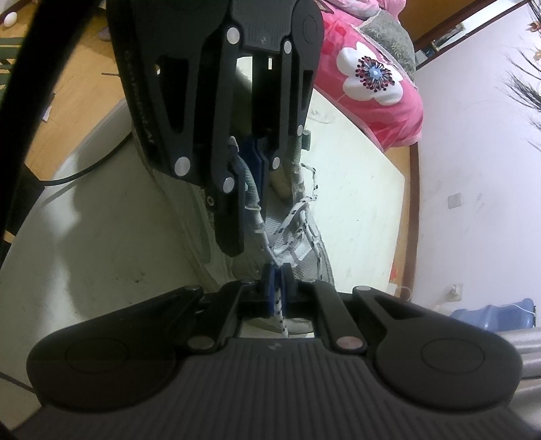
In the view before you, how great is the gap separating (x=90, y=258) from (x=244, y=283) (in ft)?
0.602

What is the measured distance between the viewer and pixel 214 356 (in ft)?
0.168

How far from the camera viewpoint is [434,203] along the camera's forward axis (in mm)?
1349

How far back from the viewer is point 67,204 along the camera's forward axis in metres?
0.190

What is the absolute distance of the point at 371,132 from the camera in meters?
0.823

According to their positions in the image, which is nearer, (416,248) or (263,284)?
(263,284)

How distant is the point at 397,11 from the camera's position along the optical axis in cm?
89.3

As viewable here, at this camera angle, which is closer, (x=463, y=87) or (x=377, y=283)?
(x=377, y=283)

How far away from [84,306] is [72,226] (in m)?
0.077

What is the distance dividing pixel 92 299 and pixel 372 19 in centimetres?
126.9

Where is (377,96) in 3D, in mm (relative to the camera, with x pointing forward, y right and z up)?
(732, 349, 386)

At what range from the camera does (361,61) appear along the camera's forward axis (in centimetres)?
68.6

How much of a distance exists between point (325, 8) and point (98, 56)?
0.947 meters

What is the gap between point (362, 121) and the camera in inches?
32.28

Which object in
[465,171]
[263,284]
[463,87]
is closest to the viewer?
[263,284]

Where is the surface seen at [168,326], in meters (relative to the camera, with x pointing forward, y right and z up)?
(0.061, -0.029, -0.032)

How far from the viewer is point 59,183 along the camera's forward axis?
18.6 cm

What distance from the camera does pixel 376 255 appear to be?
374 millimetres

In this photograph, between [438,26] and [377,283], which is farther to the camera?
[438,26]

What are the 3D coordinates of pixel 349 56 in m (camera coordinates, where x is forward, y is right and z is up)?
(0.674, 0.248, 0.499)

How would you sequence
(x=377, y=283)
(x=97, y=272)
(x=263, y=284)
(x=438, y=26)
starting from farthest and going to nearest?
(x=438, y=26) > (x=377, y=283) > (x=97, y=272) > (x=263, y=284)

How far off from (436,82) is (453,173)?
3.507 ft

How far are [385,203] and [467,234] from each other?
1.059 m
